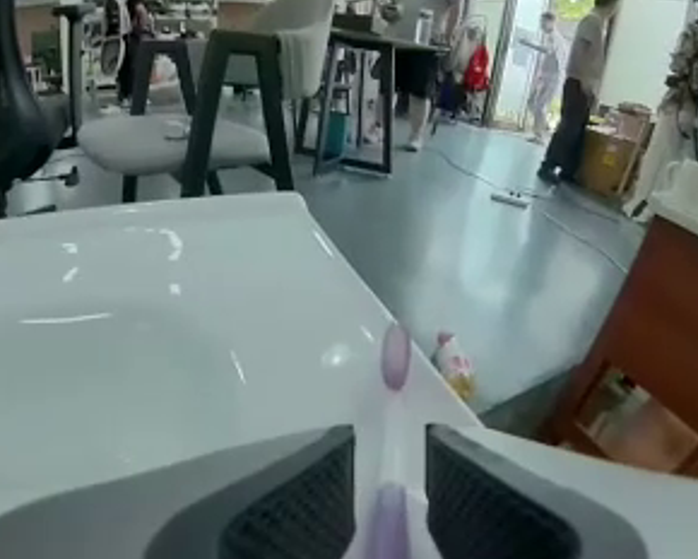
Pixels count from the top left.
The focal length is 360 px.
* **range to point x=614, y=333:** 2 ft.
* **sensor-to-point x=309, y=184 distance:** 6 ft.
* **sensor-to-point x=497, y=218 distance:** 6 ft.
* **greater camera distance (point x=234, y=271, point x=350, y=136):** Point x=350, y=136.
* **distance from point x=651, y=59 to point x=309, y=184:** 12 ft.
